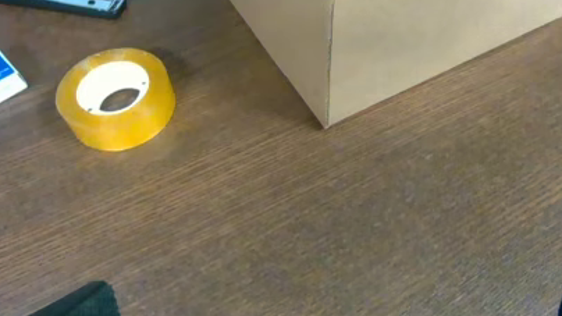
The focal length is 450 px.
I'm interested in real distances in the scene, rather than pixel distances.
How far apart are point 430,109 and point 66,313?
8.36 inches

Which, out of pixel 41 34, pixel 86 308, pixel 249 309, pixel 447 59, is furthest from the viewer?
pixel 41 34

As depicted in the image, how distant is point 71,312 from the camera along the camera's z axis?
3.38 inches

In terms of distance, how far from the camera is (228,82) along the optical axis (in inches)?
10.51

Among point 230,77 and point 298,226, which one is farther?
point 230,77

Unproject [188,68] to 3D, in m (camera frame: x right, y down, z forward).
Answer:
(-0.053, -0.052, 0.274)

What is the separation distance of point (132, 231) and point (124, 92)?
85mm

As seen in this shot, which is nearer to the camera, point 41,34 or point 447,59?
point 447,59

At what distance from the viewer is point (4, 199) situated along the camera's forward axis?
23.5 centimetres

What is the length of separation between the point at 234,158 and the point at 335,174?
0.175 feet

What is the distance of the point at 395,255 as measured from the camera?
0.207 m

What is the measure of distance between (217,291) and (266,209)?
0.142 feet

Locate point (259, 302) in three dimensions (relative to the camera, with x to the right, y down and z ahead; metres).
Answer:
(-0.009, 0.062, 0.200)

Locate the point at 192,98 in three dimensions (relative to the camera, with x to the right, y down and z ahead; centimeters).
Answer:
(-4.8, -3.4, 26.2)

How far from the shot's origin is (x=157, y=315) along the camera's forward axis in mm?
201

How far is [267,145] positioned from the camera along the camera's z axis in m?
0.243

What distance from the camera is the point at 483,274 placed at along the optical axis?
19.8 cm

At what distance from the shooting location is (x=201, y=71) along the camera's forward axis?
0.894ft

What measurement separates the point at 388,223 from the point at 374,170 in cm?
3.0

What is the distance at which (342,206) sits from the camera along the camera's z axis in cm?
22.1

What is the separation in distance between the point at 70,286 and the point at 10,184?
0.065 metres

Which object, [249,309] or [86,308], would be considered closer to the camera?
[86,308]

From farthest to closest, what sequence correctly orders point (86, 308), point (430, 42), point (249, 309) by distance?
point (430, 42), point (249, 309), point (86, 308)
